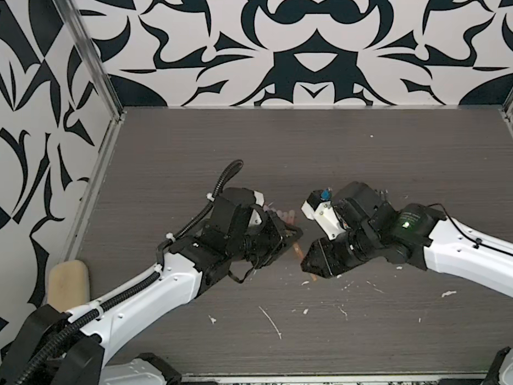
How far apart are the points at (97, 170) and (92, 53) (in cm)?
31.6
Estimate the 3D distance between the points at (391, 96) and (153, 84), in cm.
70.2
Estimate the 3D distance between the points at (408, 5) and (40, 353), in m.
0.992
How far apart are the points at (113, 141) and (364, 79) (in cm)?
75.1
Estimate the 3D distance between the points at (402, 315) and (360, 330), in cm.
9.4
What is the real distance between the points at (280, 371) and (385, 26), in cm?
83.5
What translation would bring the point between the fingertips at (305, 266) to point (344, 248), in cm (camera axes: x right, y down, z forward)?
6.0, -5.7, -10.1
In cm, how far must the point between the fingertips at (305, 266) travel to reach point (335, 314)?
16.4
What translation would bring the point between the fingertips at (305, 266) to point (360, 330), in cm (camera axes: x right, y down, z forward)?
11.1, 14.8, 6.6
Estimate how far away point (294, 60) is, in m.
1.150
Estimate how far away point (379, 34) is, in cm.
109.8
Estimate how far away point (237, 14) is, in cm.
104.5
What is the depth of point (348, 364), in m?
0.801
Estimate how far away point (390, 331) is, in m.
0.841
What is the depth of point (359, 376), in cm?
78.8
